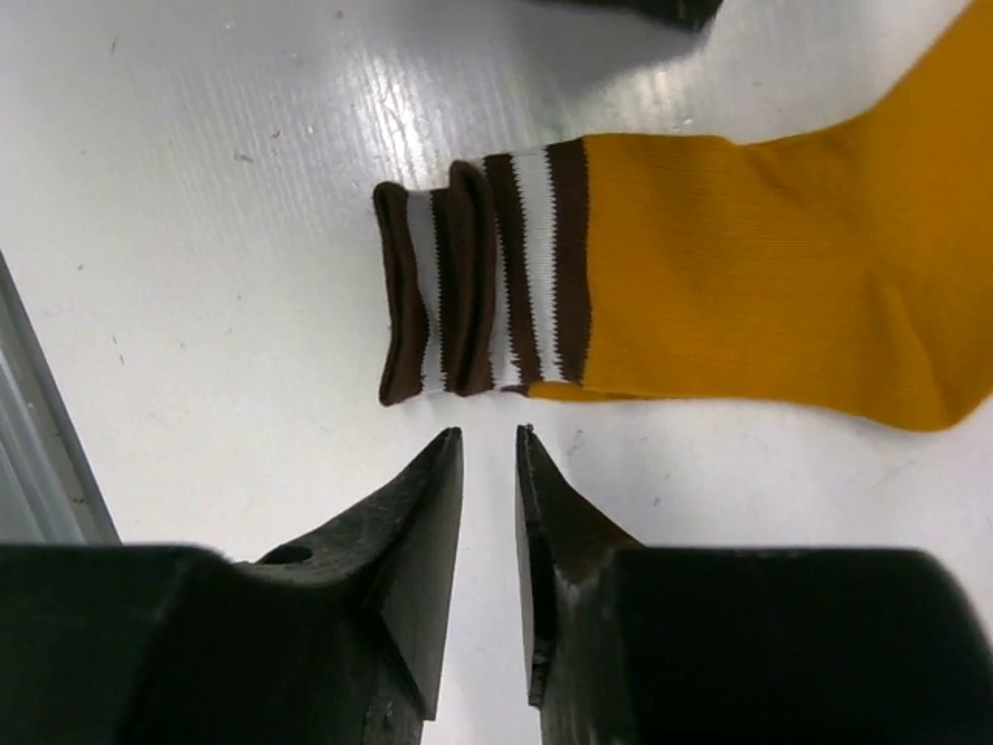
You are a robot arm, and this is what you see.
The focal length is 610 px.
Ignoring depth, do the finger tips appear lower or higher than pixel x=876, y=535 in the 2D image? In the 2D image, the finger tips appear higher than pixel x=876, y=535.
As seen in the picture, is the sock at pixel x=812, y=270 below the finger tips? No.
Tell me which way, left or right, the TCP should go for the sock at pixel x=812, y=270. For the sock at pixel x=812, y=270, it's right.
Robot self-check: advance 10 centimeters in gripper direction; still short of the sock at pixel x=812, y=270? No.
